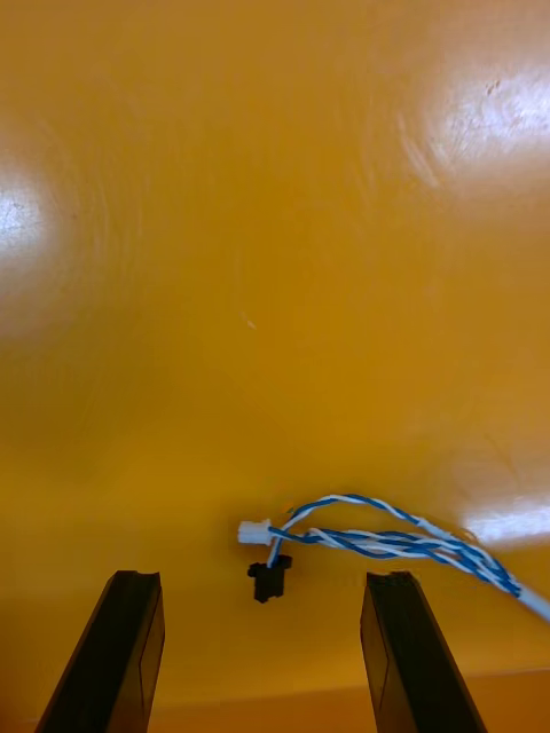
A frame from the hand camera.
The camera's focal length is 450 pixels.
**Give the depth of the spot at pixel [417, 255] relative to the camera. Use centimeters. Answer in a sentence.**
The spot at pixel [417, 255] appears at a camera distance of 10.6cm.

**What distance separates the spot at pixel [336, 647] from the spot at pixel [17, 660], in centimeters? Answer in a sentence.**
Going straight from the spot at pixel [336, 647] to the spot at pixel [17, 660] covers 10.1cm.

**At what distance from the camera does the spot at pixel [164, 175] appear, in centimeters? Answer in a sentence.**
In this image, the depth of the spot at pixel [164, 175] is roughly 10.2cm.

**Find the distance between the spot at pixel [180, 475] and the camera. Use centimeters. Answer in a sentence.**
Seen from the camera, the spot at pixel [180, 475] lies at a depth of 12.3cm.

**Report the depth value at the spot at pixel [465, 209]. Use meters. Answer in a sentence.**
The spot at pixel [465, 209] lies at roughly 0.103m from the camera.

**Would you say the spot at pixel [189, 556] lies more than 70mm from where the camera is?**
yes

